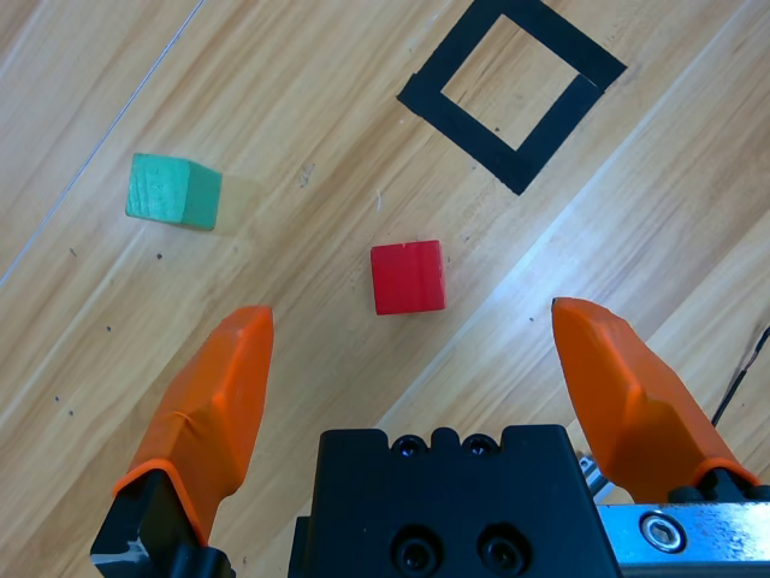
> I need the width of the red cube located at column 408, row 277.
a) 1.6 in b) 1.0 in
a
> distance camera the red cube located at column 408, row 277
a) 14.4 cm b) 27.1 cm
b
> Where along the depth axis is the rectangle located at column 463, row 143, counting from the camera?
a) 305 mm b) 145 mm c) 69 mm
a
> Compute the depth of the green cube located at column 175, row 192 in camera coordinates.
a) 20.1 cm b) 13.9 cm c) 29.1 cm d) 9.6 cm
c
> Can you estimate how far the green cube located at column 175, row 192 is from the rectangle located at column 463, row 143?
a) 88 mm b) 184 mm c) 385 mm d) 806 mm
b
